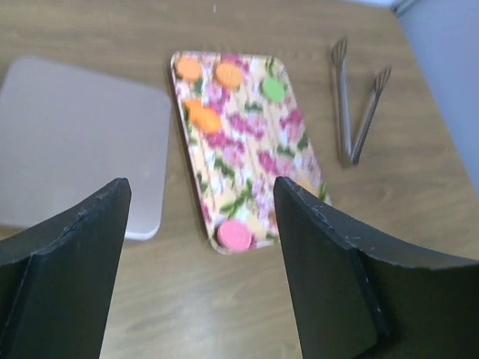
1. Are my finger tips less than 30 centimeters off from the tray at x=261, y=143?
no
